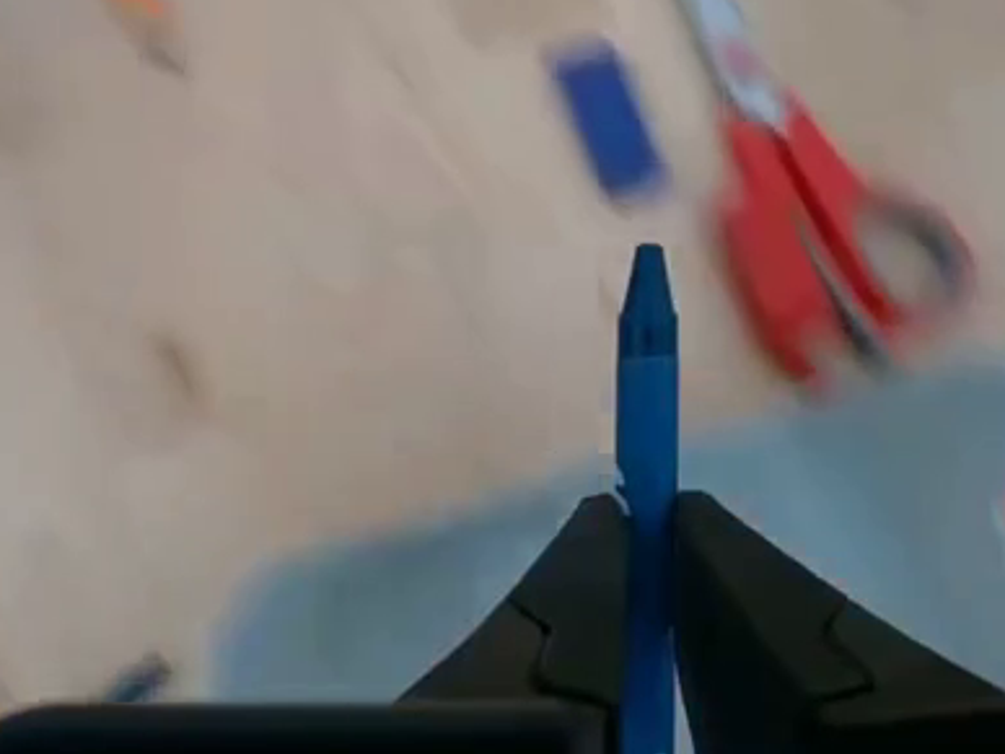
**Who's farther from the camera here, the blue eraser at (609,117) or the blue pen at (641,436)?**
The blue eraser

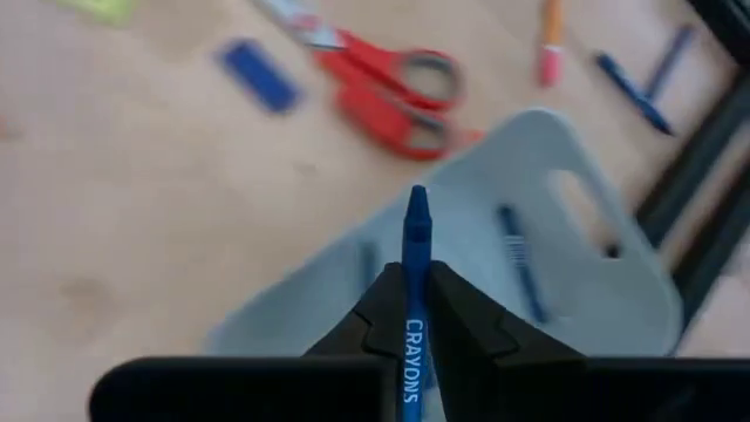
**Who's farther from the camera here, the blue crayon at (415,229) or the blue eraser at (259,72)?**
The blue eraser

